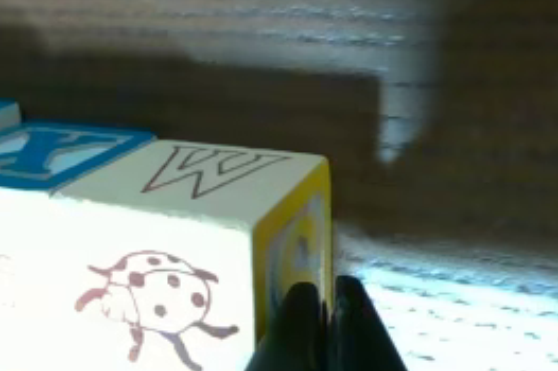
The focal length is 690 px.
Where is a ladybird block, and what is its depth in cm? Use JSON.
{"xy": [189, 236], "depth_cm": 8.1}
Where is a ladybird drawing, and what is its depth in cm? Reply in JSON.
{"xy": [153, 297], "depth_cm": 8.3}
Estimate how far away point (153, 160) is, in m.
0.101
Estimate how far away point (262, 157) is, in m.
0.104
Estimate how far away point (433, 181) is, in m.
0.104
